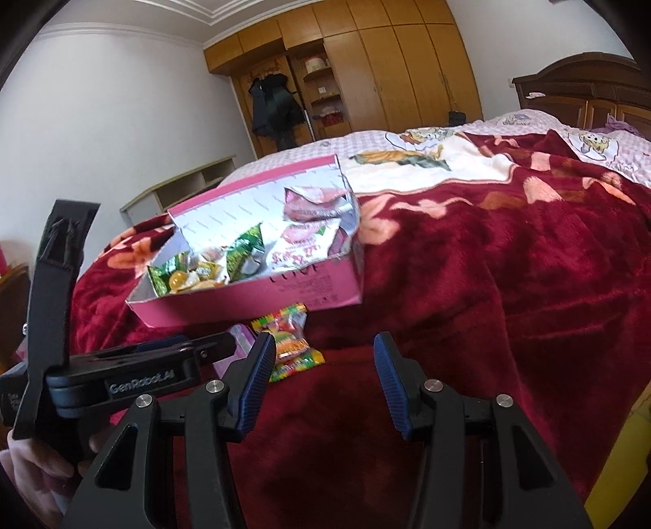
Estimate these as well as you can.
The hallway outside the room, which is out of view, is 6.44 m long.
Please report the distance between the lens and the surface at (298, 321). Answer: 200 mm, roughly.
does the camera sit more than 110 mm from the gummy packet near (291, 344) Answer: Yes
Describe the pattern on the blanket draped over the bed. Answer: Large flowers and leaves.
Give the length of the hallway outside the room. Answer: The hallway is 6.44 m long.
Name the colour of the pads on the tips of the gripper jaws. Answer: The pads on the gripper tips are blue.
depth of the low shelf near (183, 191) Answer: Roughly 1530 mm.
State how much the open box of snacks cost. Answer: Can't tell from the photo.
